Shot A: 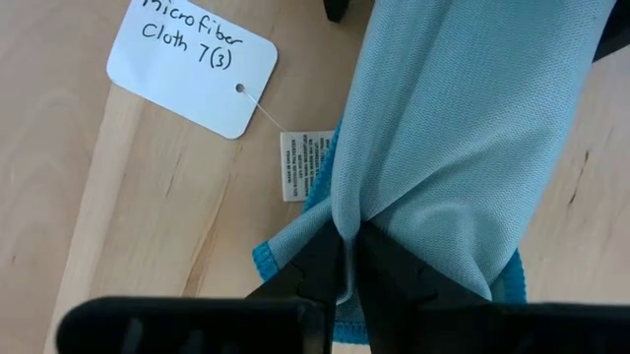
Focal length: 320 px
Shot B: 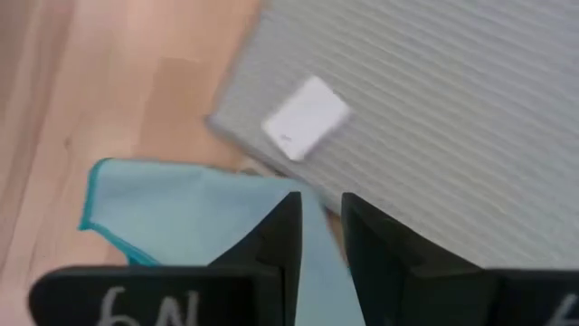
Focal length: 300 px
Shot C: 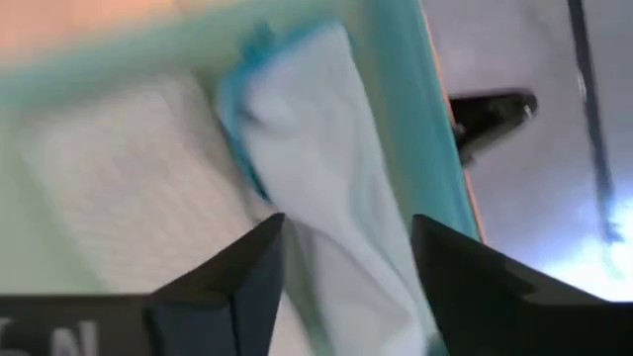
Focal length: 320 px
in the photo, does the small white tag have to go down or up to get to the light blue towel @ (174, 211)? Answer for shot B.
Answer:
down
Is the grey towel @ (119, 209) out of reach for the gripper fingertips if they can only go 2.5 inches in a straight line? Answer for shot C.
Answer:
yep
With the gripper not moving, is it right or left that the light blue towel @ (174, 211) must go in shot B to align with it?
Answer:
right
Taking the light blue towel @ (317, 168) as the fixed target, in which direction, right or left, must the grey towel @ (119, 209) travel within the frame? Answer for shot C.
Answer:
right
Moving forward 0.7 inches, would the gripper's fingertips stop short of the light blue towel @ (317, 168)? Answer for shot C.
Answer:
yep
